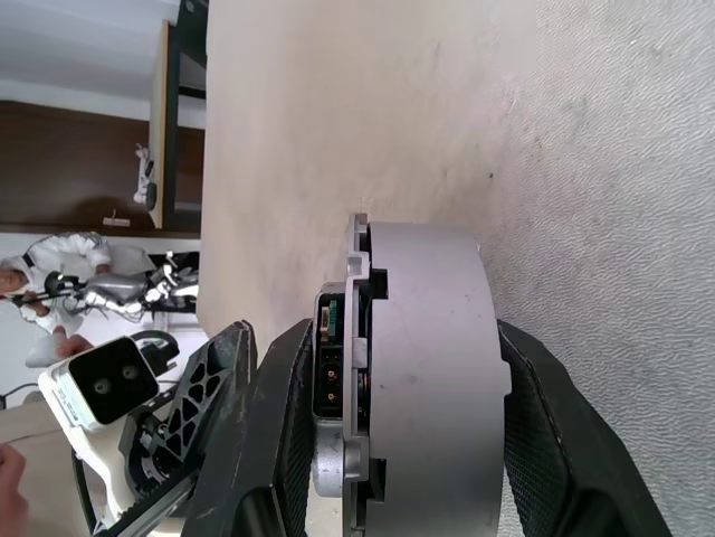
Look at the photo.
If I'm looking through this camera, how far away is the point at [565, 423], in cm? That's 6.6 cm.
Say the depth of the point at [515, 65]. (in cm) Maybe 13.3 cm.
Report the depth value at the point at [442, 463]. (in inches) Approximately 2.8 in.
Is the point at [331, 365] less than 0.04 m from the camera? no
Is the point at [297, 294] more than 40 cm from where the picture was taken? no
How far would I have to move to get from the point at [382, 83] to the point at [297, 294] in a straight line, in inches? roughly 5.6 in
